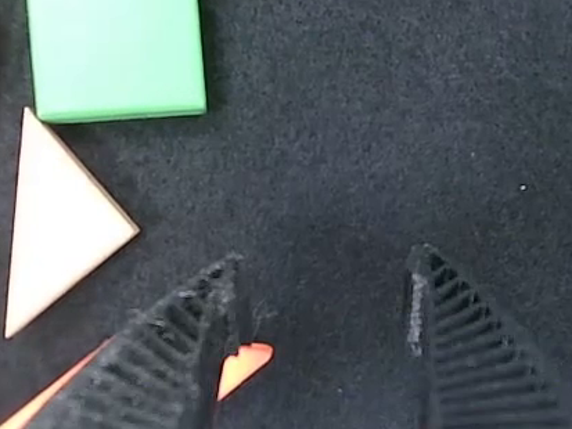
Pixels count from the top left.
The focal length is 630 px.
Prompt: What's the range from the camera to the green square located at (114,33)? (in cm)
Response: 13.6

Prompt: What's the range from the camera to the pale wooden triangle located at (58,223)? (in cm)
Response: 13.7

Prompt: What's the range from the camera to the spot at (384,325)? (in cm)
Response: 15.3

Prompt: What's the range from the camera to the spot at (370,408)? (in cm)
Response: 15.3

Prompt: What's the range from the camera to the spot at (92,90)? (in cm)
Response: 13.6

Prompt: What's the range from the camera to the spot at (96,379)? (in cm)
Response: 9.6

